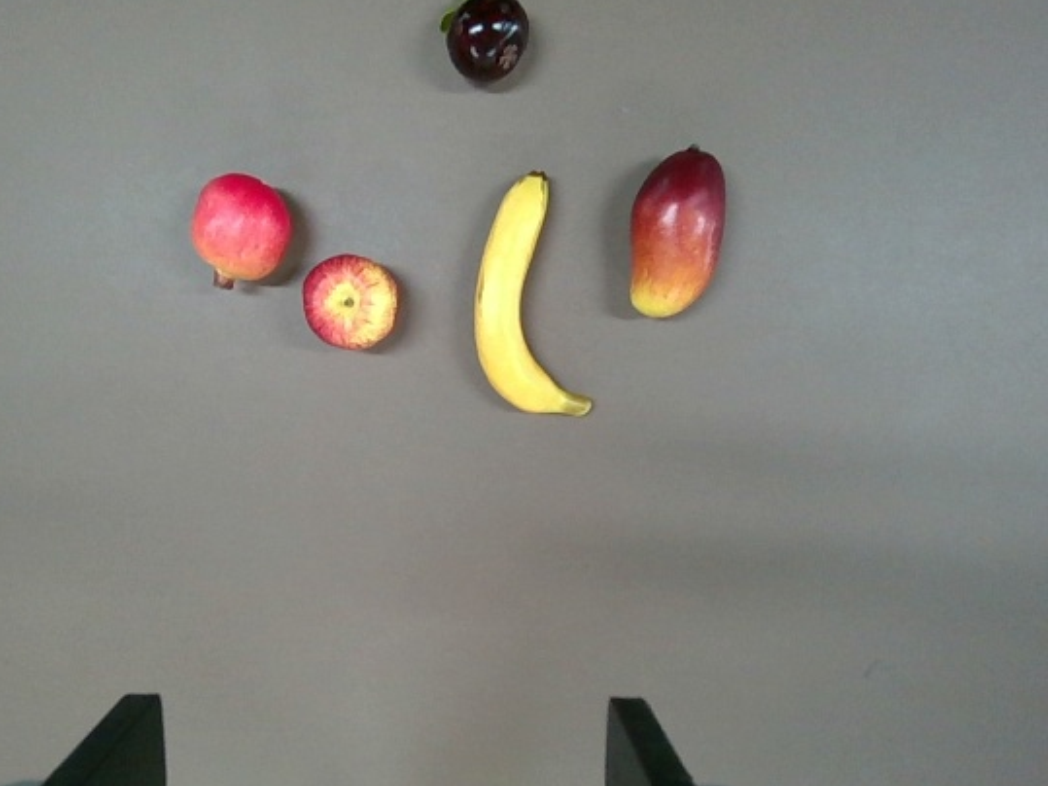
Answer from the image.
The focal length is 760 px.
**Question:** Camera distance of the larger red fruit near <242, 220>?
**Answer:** 55.9 centimeters.

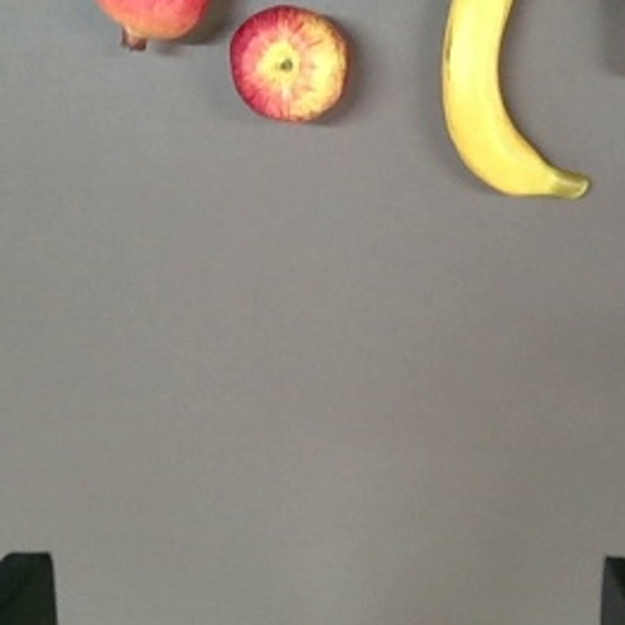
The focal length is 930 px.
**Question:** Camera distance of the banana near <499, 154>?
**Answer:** 59.5 centimeters.

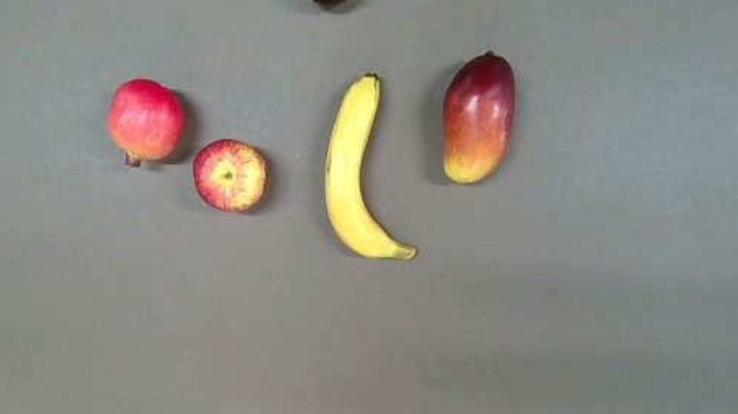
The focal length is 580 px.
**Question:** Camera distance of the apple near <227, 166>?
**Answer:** 56.9 centimeters.

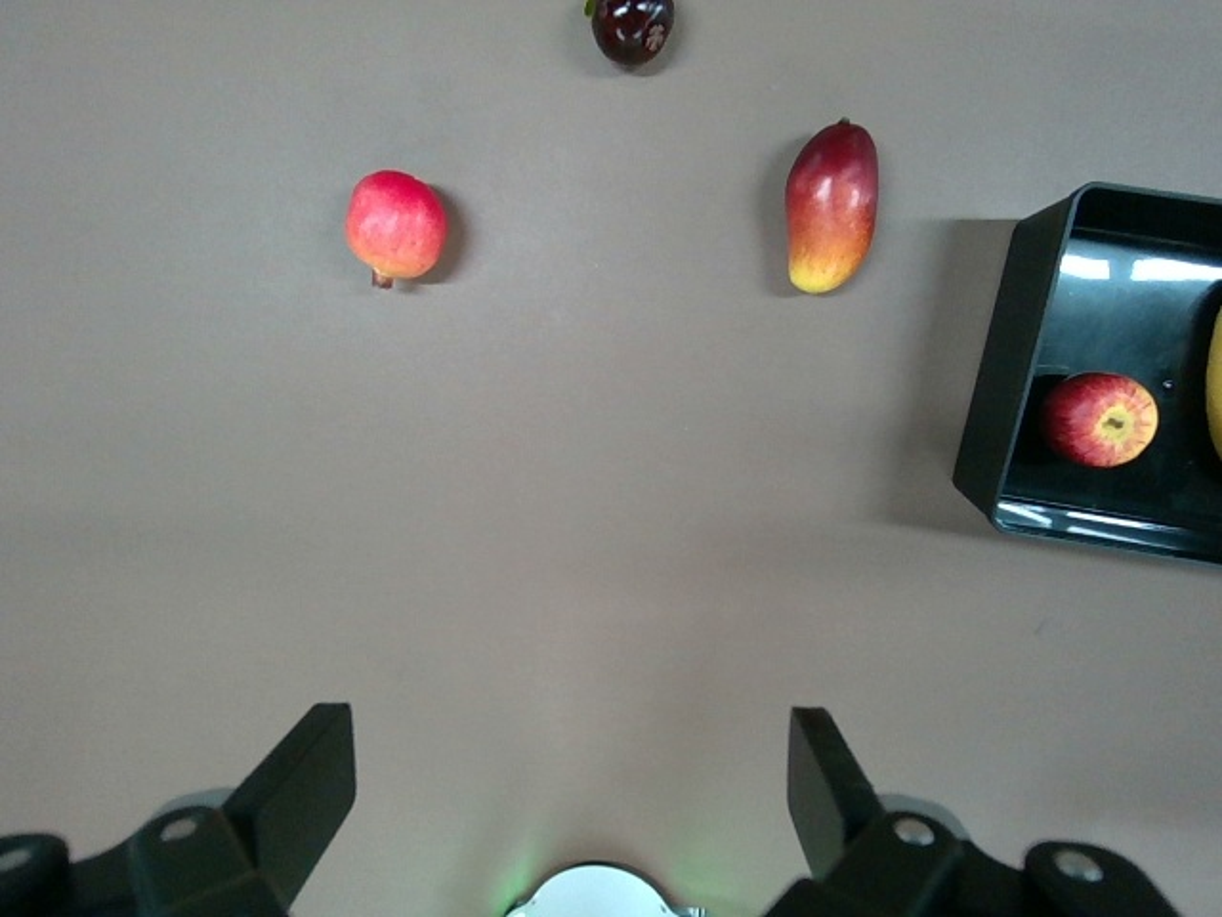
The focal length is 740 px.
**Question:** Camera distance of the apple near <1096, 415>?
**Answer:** 54.2 centimeters.

